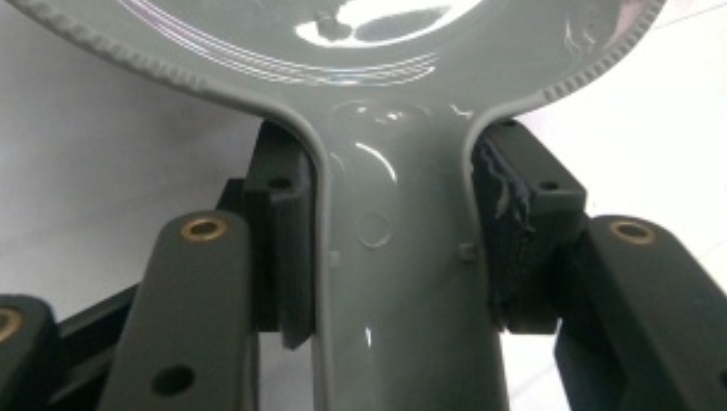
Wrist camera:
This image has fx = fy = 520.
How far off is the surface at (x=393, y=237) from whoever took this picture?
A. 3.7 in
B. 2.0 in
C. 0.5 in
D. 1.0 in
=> A.
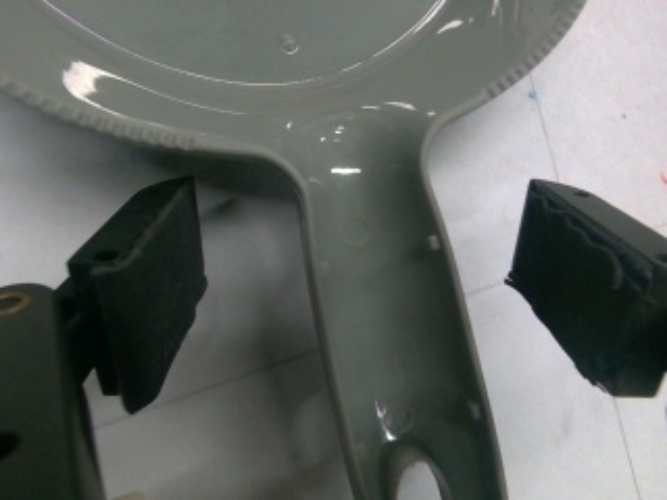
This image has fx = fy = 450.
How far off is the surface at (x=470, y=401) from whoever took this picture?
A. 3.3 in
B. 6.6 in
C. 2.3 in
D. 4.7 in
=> A.
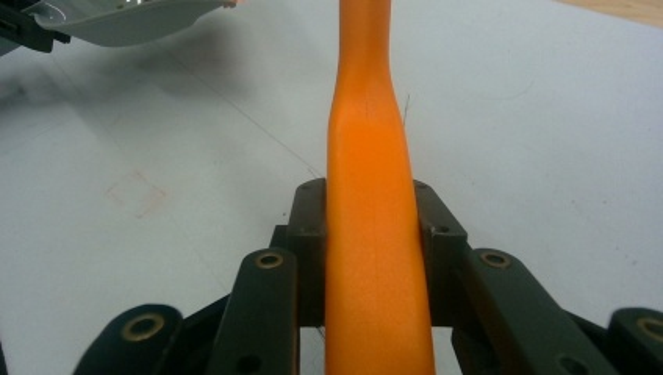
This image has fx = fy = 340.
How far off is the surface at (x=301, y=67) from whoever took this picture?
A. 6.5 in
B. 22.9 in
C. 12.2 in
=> C.
